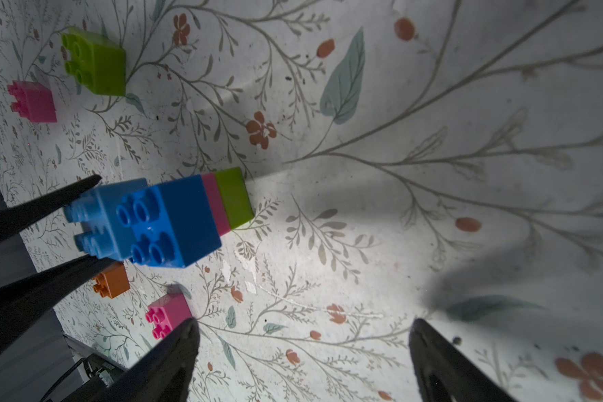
Under the rule 'ignore the blue square lego brick at 106,240 unless it is the nearer of it and the pink square plastic brick at 167,312 to the lens', is the blue square lego brick at 106,240 ignored? Format: JSON
Answer:
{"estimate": "no"}
If the blue square lego brick at 106,240 is ranked as less distant from the camera than the pink square plastic brick at 167,312, is that ranking wrong or correct? Format: JSON
Answer:
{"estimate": "correct"}
Suppose the lime green plastic brick at 97,64 gets nudged to the left in the picture; would it end up more centred? Format: JSON
Answer:
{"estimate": "no"}
To put the pink square plastic brick at 167,312 dead centre, is aiming the camera a bit more to the right the correct fix? Format: JSON
Answer:
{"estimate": "no"}
Which way, left or right, is the wrong direction to pan the camera to centre the pink square plastic brick at 167,312? Format: JSON
Answer:
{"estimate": "right"}
